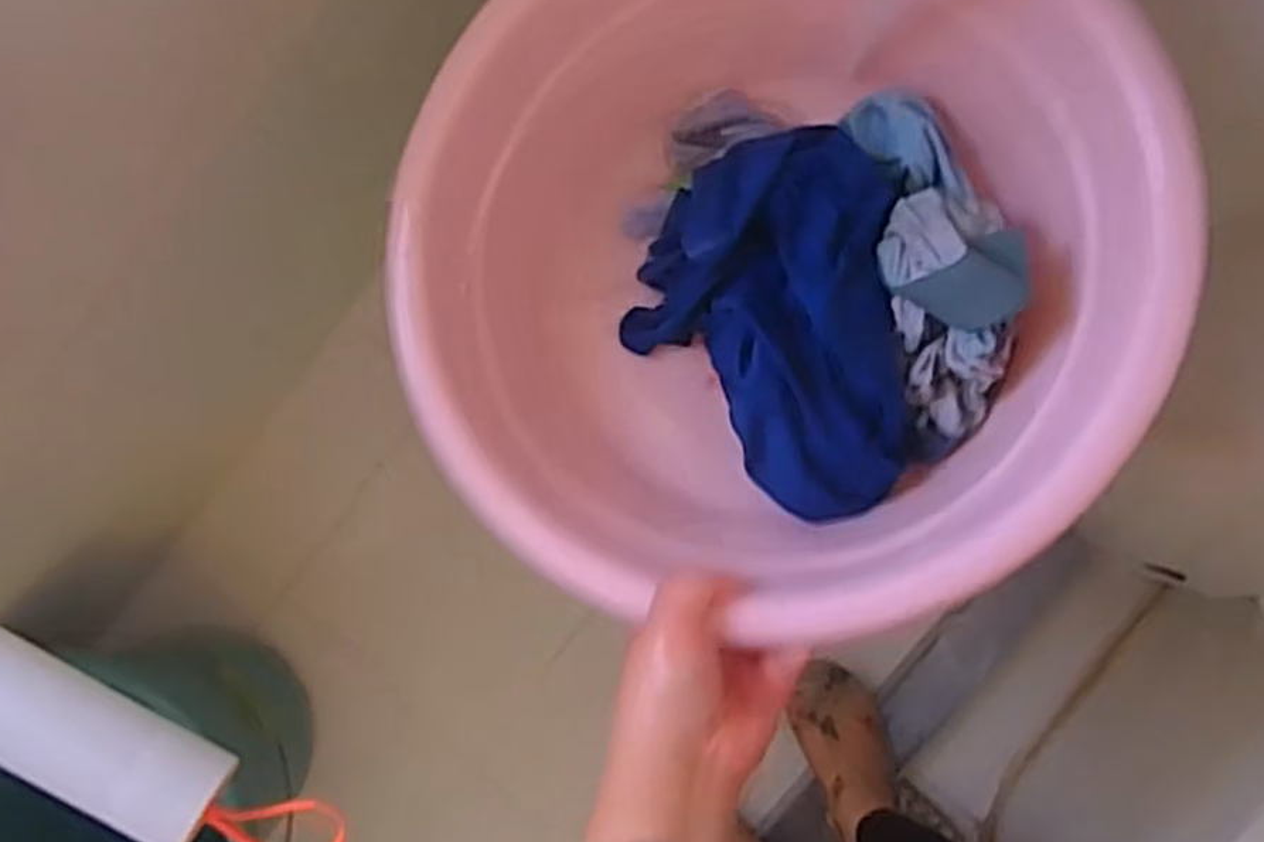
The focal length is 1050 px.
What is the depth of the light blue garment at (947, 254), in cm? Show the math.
Endpoints: (884, 90), (966, 441)
Actual size ≈ 17.1 cm
Apparent size = √((966 - 884)² + (441 - 90)²) = 360 px
Depth = focal length · actual size / apparent size = 1050 · 17.1 / 360 = 49.9 cm
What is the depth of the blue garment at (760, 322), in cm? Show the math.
Endpoints: (805, 127), (805, 522)
Actual size ≈ 20.2 cm
Apparent size = 522 - 127 = 395 px
Depth = focal length · actual size / apparent size = 1050 · 20.2 / 395 = 53.7 cm
